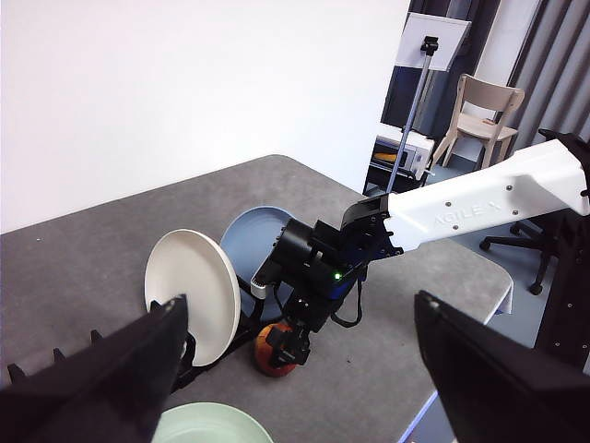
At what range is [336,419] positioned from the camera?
59.9cm

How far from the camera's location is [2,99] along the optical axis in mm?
712

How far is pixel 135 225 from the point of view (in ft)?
2.96

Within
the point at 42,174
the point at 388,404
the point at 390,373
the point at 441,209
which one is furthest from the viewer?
the point at 42,174

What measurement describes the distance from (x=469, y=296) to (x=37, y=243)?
34.21 inches

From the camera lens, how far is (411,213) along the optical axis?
453mm

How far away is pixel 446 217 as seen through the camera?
0.44m

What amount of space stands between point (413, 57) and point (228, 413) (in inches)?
59.90

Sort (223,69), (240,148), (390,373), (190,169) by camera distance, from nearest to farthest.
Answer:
(390,373) < (223,69) < (190,169) < (240,148)

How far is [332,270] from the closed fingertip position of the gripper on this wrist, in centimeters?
37.7

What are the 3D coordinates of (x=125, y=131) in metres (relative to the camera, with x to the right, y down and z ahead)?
(-0.382, -0.197, 0.913)

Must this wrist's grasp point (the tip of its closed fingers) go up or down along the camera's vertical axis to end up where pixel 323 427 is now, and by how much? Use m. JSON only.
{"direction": "down", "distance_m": 0.260}

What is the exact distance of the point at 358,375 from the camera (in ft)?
2.19

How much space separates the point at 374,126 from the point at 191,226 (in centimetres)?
104.5

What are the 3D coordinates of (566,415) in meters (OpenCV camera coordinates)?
(0.044, 0.032, 0.069)

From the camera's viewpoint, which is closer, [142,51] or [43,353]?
[43,353]

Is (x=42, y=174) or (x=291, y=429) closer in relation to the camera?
(x=291, y=429)

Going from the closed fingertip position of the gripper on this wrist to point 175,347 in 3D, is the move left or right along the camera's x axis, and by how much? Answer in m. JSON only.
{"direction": "left", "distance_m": 0.035}

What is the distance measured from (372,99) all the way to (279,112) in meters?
0.51

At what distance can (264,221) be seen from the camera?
0.74m

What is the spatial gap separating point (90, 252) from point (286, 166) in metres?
0.61

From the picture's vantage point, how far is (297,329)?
552 millimetres

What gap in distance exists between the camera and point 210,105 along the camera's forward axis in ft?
3.44

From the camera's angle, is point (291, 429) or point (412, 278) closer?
point (291, 429)

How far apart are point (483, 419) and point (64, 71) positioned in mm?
881

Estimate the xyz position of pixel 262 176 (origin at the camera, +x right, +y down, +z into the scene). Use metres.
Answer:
(-0.112, -0.128, 1.175)

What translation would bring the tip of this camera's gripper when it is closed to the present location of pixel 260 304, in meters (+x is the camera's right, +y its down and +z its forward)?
(-0.067, 0.106, 0.547)
